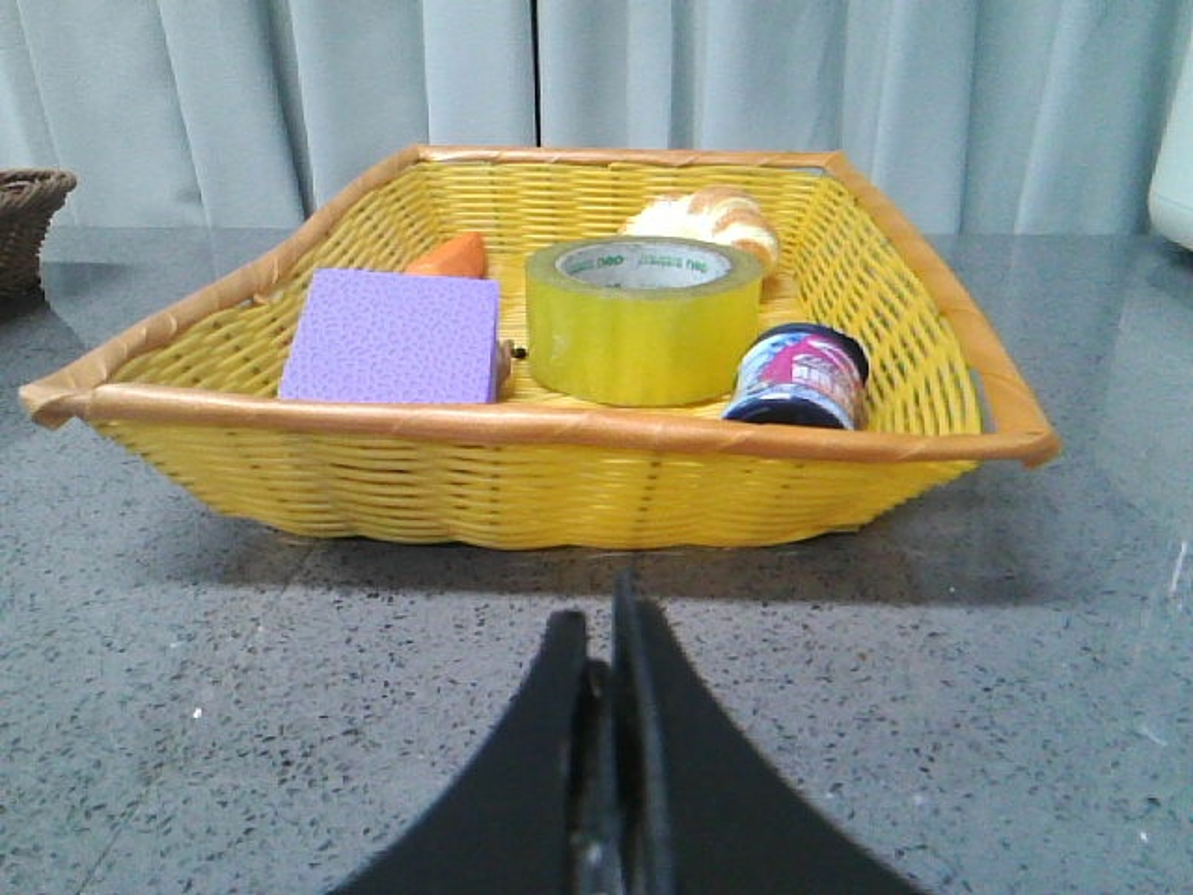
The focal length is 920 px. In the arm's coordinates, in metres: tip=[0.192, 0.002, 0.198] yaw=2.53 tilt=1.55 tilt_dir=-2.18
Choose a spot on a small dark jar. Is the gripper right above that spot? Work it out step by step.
Small dark jar: at (798, 377)
Going straight down, the gripper lands: below the picture
Error right in the picture ≈ 0.063 m
Error up in the picture ≈ 0.191 m
Picture right, in the arm's axes = (cos(yaw), sin(yaw)) = (cos(2.53), sin(2.53)) = (-0.819, 0.574)
Picture up, in the arm's axes = (-sin(yaw), cos(yaw)) = (-0.574, -0.819)
Move = error right × picture right + error up × picture up = 0.063 × (-0.819, 0.574) + 0.191 × (-0.574, -0.819) = (-0.161, -0.120) m
Target = tip + move = (0.192, 0.002) + (-0.161, -0.120) = (0.031, -0.118) m
Distance to move = √((-0.161)² + (-0.120)²) = 0.201 m
Lined up (within 0.02 m)? 0.201 ≥ 0.02, so no
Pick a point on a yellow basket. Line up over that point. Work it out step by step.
Yellow basket: at (560, 474)
Going straight down, the gripper lands: below the picture
Error right in the picture ≈ -0.014 m
Error up in the picture ≈ 0.142 m
Picture right, in the arm's axes = (cos(yaw), sin(yaw)) = (cos(2.53), sin(2.53)) = (-0.819, 0.574)
Picture up, in the arm's axes = (-sin(yaw), cos(yaw)) = (-0.574, -0.819)
Move = error right × picture right + error up × picture up = -0.014 × (-0.819, 0.574) + 0.142 × (-0.574, -0.819) = (-0.070, -0.124) m
Target = tip + move = (0.192, 0.002) + (-0.070, -0.124) = (0.122, -0.122) m
Distance to move = √((-0.070)² + (-0.124)²) = 0.142 m
Lined up before the move (within 0.02 m)? 0.142 ≥ 0.02, so no
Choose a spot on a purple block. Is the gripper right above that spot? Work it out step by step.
Purple block: at (394, 338)
Going straight down, the gripper lands: below the picture
Error right in the picture ≈ -0.065 m
Error up in the picture ≈ 0.176 m
Picture right, in the arm's axes = (cos(yaw), sin(yaw)) = (cos(2.53), sin(2.53)) = (-0.819, 0.574)
Picture up, in the arm's axes = (-sin(yaw), cos(yaw)) = (-0.574, -0.819)
Move = error right × picture right + error up × picture up = -0.065 × (-0.819, 0.574) + 0.176 × (-0.574, -0.819) = (-0.048, -0.181) m
Target = tip + move = (0.192, 0.002) + (-0.048, -0.181) = (0.144, -0.179) m
Distance to move = √((-0.048)² + (-0.181)²) = 0.187 m
Lined up (within 0.02 m)? 0.187 ≥ 0.02, so no
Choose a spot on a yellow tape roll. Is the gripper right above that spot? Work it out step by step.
Yellow tape roll: at (645, 317)
Going straight down, the gripper lands: below the picture
Error right in the picture ≈ 0.017 m
Error up in the picture ≈ 0.278 m
Picture right, in the arm's axes = (cos(yaw), sin(yaw)) = (cos(2.53), sin(2.53)) = (-0.819, 0.574)
Picture up, in the arm's axes = (-sin(yaw), cos(yaw)) = (-0.574, -0.819)
Move = error right × picture right + error up × picture up = 0.017 × (-0.819, 0.574) + 0.278 × (-0.574, -0.819) = (-0.173, -0.218) m
Target = tip + move = (0.192, 0.002) + (-0.173, -0.218) = (0.019, -0.216) m
Distance to move = √((-0.173)² + (-0.218)²) = 0.278 m
Lined up (within 0.02 m)? 0.278 ≥ 0.02, so no
